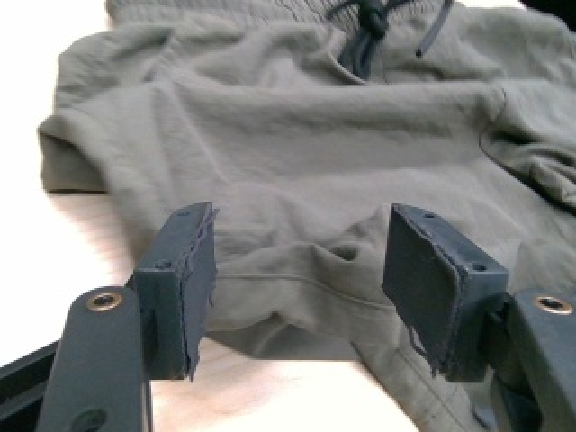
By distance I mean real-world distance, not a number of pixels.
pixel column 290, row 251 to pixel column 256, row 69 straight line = 5.1 in
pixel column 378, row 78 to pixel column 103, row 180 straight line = 8.0 in
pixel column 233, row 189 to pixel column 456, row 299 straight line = 5.0 in
